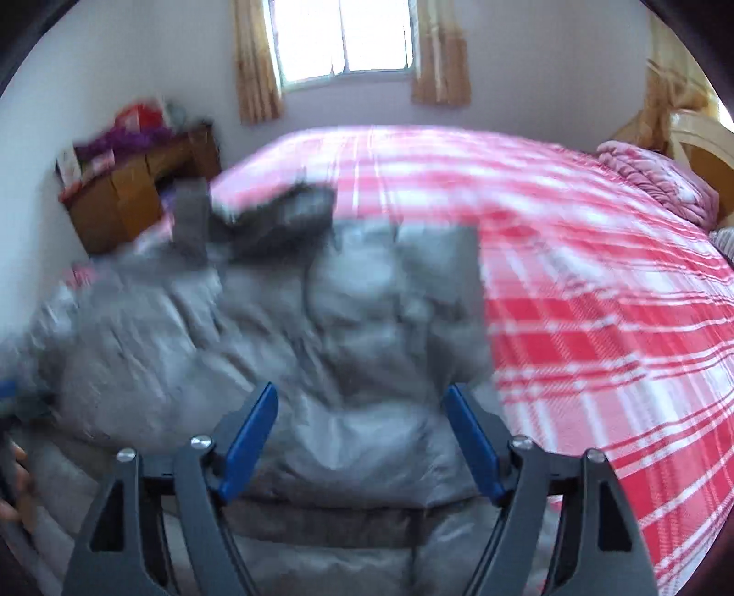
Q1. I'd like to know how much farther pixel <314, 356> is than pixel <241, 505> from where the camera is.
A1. 1.9 inches

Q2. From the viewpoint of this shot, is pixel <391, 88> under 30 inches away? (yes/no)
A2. no

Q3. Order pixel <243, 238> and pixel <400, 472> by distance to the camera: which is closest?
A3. pixel <400, 472>

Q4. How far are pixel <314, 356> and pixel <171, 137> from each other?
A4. 75.3 inches

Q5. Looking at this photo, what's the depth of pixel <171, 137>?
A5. 47.5 inches

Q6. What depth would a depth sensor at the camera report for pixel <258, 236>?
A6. 8.3 inches

